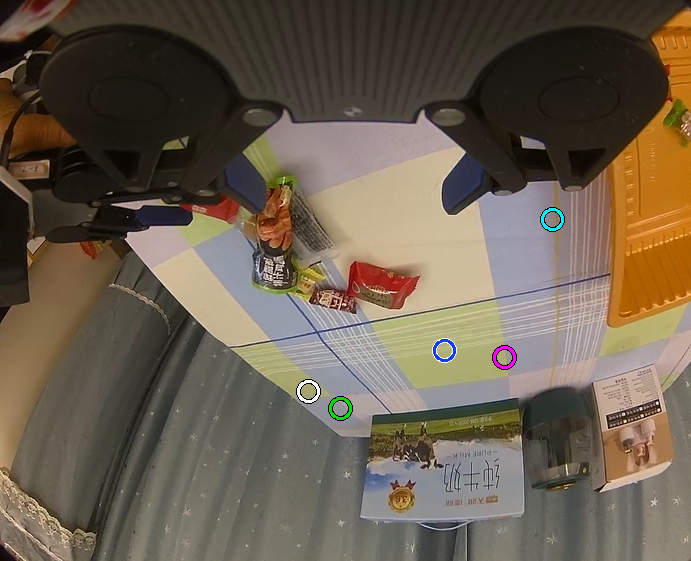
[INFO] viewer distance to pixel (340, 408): 586 millimeters
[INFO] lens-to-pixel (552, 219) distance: 245 millimeters
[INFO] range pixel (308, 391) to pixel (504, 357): 331 millimeters
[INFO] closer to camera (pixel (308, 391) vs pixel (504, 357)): pixel (504, 357)
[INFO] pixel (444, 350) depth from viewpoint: 402 millimeters
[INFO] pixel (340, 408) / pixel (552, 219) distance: 493 millimeters
